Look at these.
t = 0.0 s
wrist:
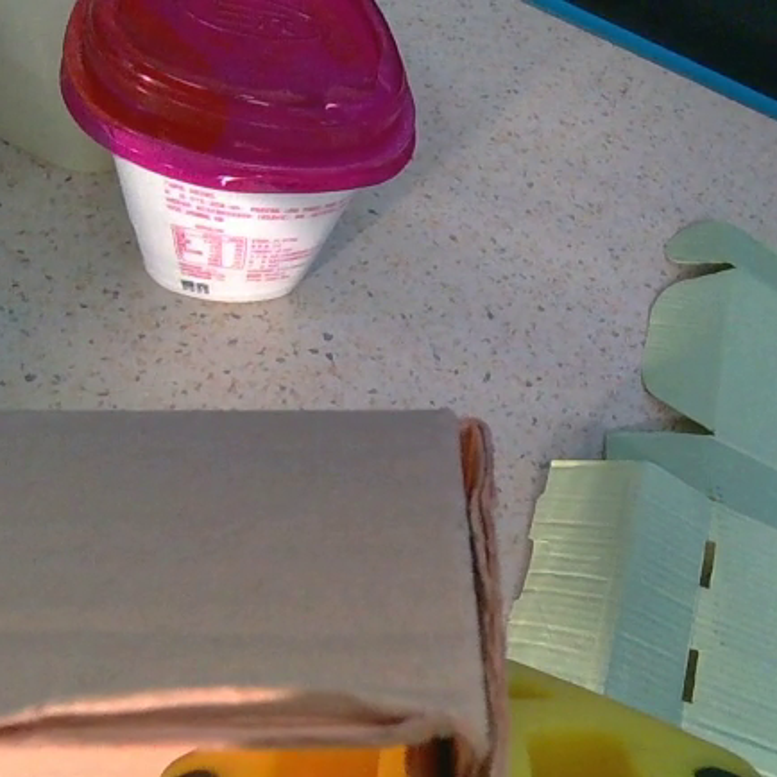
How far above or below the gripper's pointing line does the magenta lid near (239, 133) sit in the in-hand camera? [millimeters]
up by 63 millimeters
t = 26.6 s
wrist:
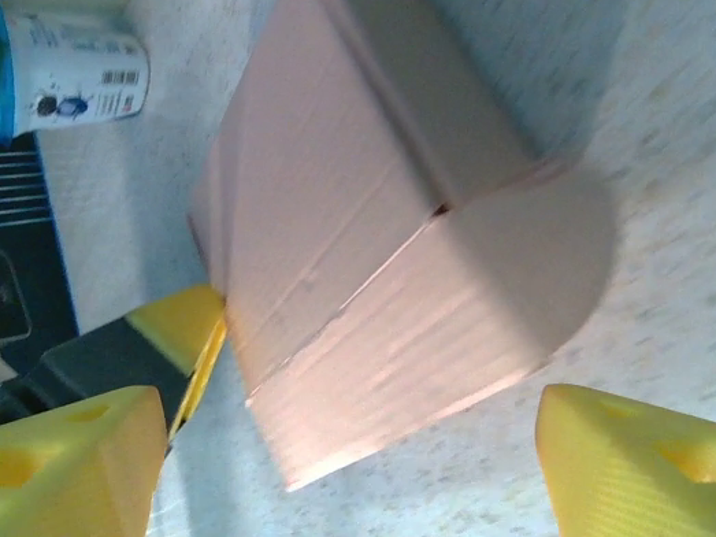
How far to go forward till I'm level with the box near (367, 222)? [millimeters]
62 millimeters
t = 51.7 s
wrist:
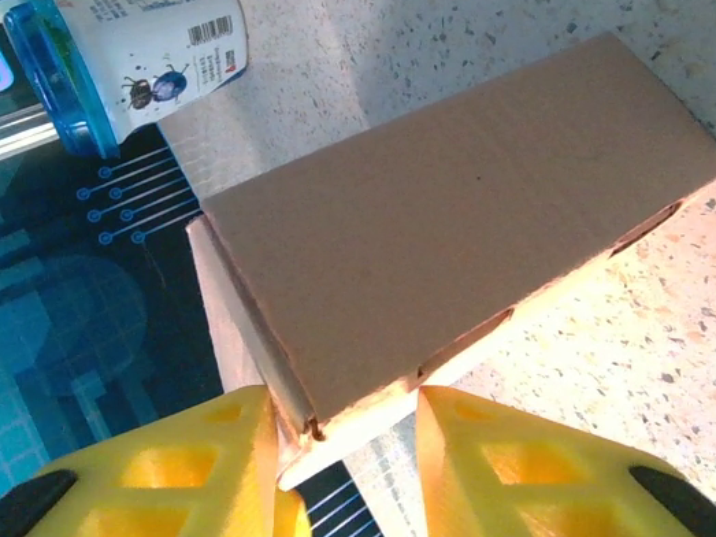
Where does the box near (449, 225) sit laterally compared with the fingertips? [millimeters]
right by 17 millimeters
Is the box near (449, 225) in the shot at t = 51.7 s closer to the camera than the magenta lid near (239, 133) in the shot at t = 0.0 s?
yes
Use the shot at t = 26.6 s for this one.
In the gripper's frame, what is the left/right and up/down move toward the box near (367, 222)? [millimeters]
right by 5 millimeters; up by 6 millimeters
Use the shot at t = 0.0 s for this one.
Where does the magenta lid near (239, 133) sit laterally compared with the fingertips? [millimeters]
left by 56 millimeters
